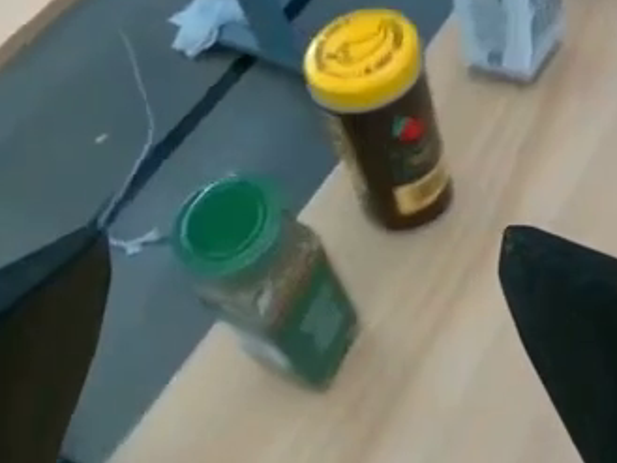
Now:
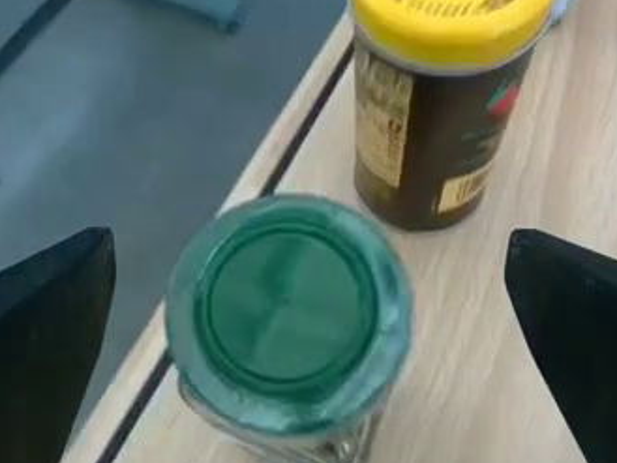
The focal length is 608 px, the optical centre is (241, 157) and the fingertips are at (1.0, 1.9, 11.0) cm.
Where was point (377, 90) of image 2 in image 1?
[332, 128]
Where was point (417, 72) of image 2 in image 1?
[338, 113]
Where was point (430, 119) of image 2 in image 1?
[361, 145]
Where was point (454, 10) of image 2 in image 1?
[350, 75]
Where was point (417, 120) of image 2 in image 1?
[355, 147]
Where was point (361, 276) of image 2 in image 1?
[268, 211]
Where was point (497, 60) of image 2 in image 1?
[384, 103]
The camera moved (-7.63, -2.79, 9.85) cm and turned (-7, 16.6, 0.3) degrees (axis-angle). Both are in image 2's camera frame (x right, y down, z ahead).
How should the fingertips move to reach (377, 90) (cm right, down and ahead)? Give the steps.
In image 1: (332, 128)
Lens distortion: small
With the camera's turn undone = (332, 128) rotated by (7, -16.6, -0.3) degrees = (154, 52)
Shift in x = 154 - 377 = -223 px
Pixels from centre = 154 - 241 = -87 px
Depth = (focal length · move right - pixels from centre · move ahead) / shift = (608 · (-7.63) - (-87) · 9.85) / (-223) = (-4639.04 - (-856.95)) / (-223) = -3782.09 / (-223) = 17.0 cm
Right of the camera = (x - centre x) · depth / focal length = (377 - 241) · 17.0 / 608 = 3.8 cm
Down from the camera = (y - centre y) · depth / focal length = (90 - 157) · 17.0 / 608 = -1.9 cm
Offset = (right, down, depth) - fingertips = (3.8, -1.9, 17.0) - (1.0, 1.9, 11.0) = (2.8, -3.8, 6.0) cm
Between the fingers? no
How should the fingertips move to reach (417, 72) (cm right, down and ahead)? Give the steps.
In image 1: (338, 113)
Lens distortion: small
With the camera's turn undone = (338, 113) rotated by (7, -16.6, -0.3) degrees = (160, 37)
Shift in x = 160 - 417 = -257 px
Pixels from centre = 160 - 241 = -81 px
Depth = (focal length · move right - pixels from centre · move ahead) / shift = (608 · (-7.63) - (-81) · 9.85) / (-257) = (-4639.04 - (-797.85)) / (-257) = -3841.19 / (-257) = 14.9 cm
Right of the camera = (x - centre x) · depth / focal length = (417 - 241) · 14.9 / 608 = 4.3 cm
Down from the camera = (y - centre y) · depth / focal length = (72 - 157) · 14.9 / 608 = -2.1 cm
Offset = (right, down, depth) - fingertips = (4.3, -2.1, 14.9) - (1.0, 1.9, 11.0) = (3.3, -4.0, 3.9) cm
Between the fingers? no
